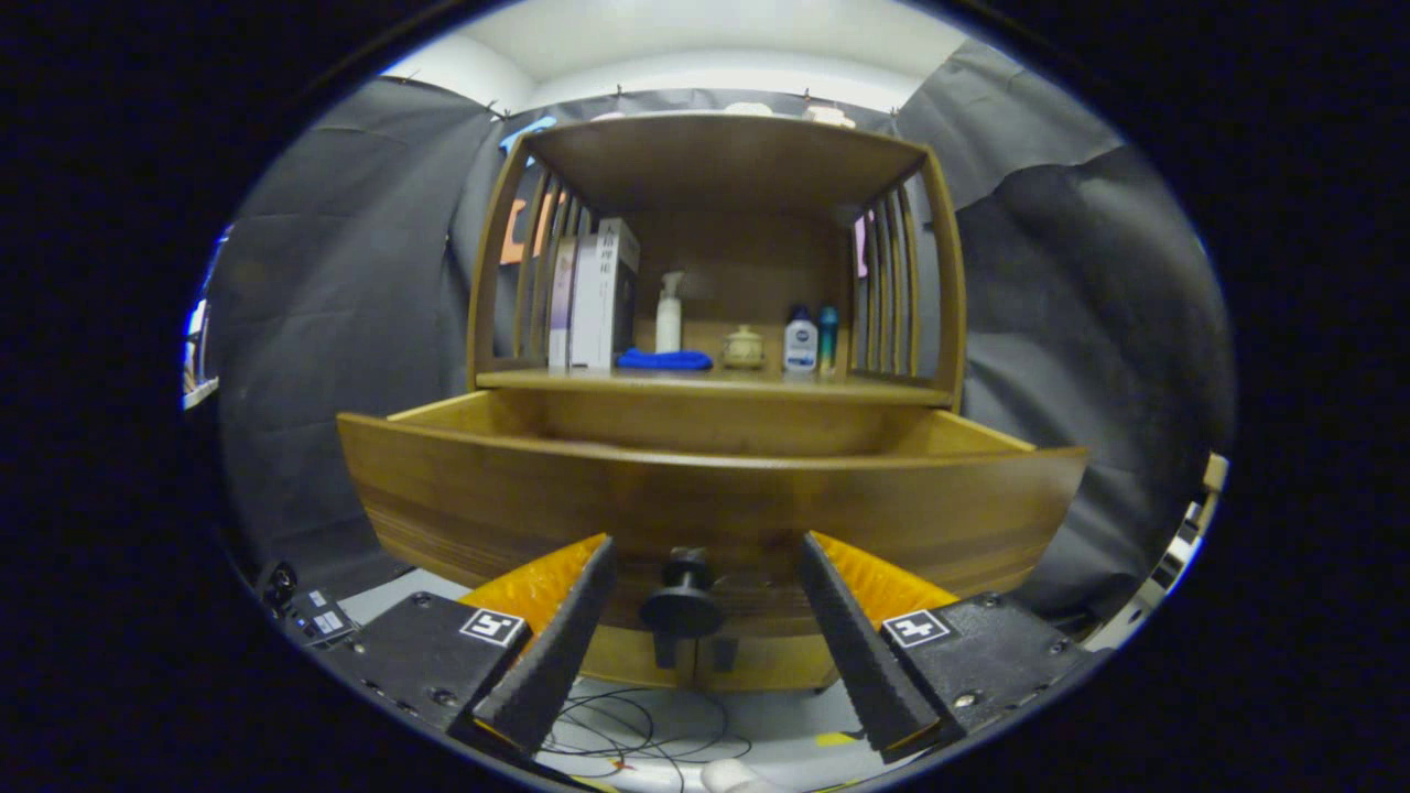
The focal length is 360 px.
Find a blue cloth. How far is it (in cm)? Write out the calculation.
Pixel: (663, 360)
Endpoints: (618, 359), (713, 363)
Span in the image = √((713 − 618)² + (363 − 359)²) = 95 px
Actual span ≈ 14.4 cm
Depth = focal length × actual span ÷ span in the image = 360 × 14.4 ÷ 95 = 54.6 cm
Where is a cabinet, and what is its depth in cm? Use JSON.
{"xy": [716, 176], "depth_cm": 46.6}
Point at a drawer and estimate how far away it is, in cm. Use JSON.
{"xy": [716, 501], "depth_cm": 14.2}
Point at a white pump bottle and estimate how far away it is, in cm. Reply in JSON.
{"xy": [669, 315], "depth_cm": 61.2}
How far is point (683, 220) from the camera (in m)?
0.621
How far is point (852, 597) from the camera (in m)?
0.086
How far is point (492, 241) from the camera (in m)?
0.306
